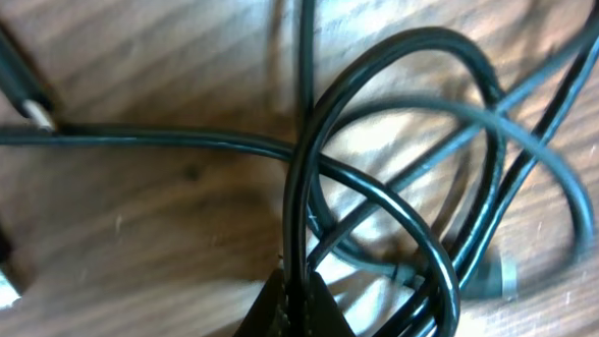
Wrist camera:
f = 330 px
Report the point-to-point distance between pixel (x=201, y=189) and the silver-tipped plug at pixel (x=36, y=114). Answer in m. Answer in a sentence.
Taking depth into account, pixel (x=201, y=189) and the silver-tipped plug at pixel (x=36, y=114) are 0.043 metres apart.
what depth is the silver-tipped plug at pixel (x=36, y=114) at
Answer in m. Answer in a sentence.
The camera sees the silver-tipped plug at pixel (x=36, y=114) at a depth of 0.080 metres.
If I'm looking through this camera, how far away is pixel (x=507, y=230)? Answer in m. Tell me briefly.
The distance from the camera to pixel (x=507, y=230) is 0.108 metres.
How far back from the lens is pixel (x=158, y=63)? Answer in m. Tell me briefly.
The depth of pixel (x=158, y=63) is 0.082 metres.
i need the depth for pixel (x=398, y=139)
Answer in m. Tell me briefly.
The depth at pixel (x=398, y=139) is 0.095 metres.
How far from the camera would you say pixel (x=201, y=189) is? Answer in m. Tell me briefly.
By my estimate, pixel (x=201, y=189) is 0.092 metres from the camera.
